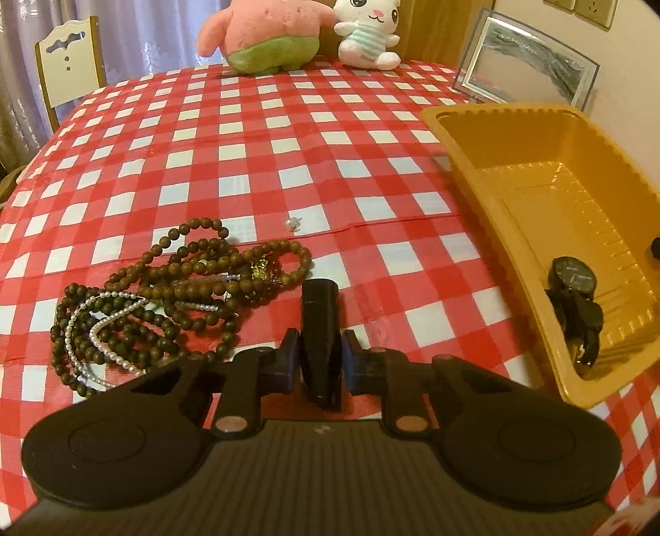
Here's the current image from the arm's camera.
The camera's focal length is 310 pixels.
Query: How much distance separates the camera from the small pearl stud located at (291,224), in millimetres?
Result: 220 mm
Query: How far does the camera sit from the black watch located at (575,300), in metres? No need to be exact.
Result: 0.15 m
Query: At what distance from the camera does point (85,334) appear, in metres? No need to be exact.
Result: 0.14 m
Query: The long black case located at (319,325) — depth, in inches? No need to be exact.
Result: 6 in
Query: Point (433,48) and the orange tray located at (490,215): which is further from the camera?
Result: point (433,48)
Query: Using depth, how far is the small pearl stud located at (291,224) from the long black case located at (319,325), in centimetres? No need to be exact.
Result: 9 cm
